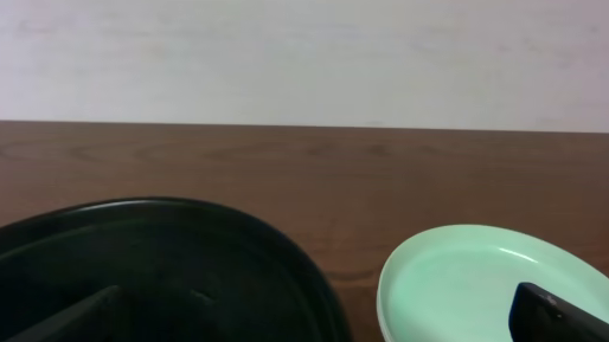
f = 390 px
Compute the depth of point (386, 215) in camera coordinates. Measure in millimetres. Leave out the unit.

407

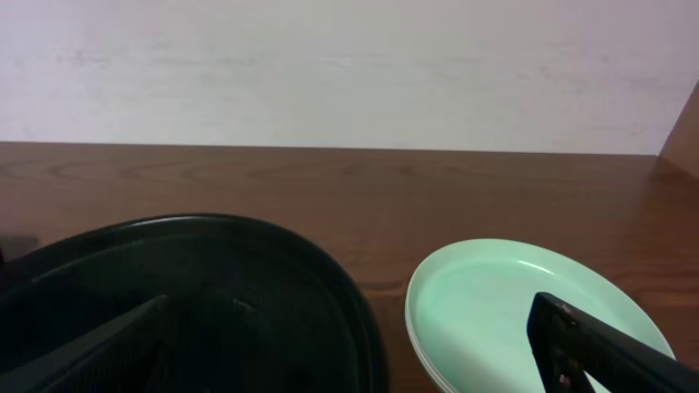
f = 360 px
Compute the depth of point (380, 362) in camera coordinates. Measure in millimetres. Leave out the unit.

240

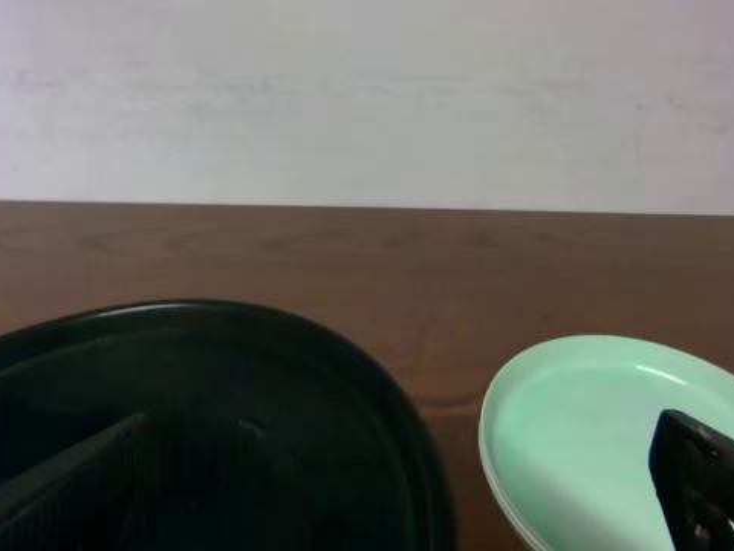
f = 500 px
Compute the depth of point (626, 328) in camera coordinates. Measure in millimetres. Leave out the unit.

398

